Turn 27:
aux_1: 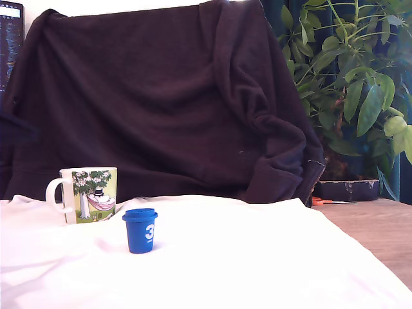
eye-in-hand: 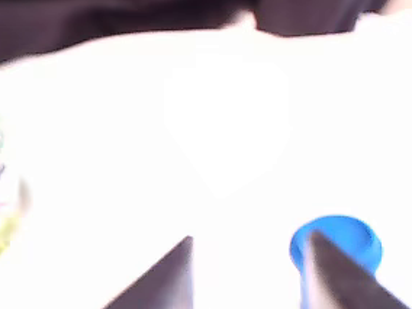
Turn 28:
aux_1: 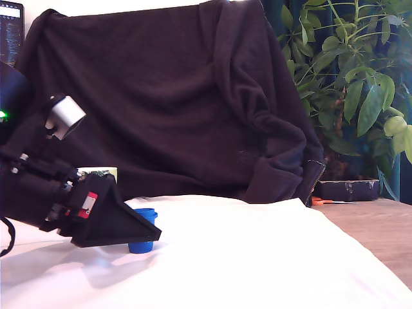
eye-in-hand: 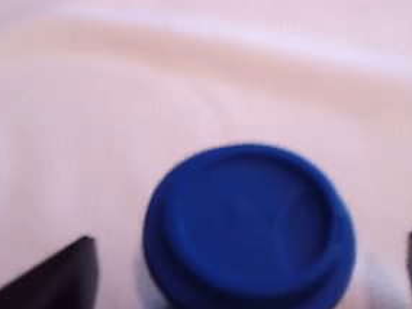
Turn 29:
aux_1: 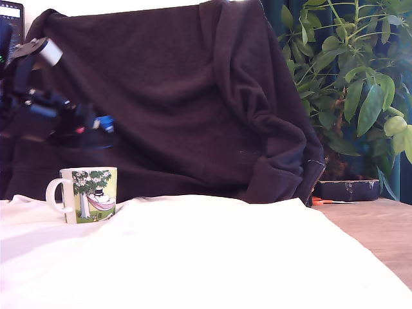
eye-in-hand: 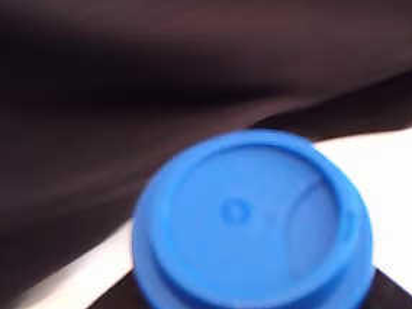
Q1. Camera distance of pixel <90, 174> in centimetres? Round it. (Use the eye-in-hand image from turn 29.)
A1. 26 centimetres.

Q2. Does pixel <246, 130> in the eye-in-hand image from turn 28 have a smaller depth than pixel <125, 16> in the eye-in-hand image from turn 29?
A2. Yes.

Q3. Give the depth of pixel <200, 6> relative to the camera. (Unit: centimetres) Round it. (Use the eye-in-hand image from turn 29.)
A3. 25 centimetres.

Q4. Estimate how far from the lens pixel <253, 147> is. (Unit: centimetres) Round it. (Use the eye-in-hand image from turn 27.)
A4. 38 centimetres.

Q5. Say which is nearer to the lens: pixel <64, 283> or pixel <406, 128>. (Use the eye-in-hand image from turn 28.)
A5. Pixel <64, 283>.

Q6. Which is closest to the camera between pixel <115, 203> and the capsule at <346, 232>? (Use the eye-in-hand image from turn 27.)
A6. The capsule at <346, 232>.

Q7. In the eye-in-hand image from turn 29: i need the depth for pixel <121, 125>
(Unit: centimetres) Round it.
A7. 26 centimetres.

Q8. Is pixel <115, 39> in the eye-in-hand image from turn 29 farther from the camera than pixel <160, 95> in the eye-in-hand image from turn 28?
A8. Yes.

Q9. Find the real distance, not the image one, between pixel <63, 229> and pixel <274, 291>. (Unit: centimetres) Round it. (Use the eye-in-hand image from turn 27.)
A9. 11 centimetres.

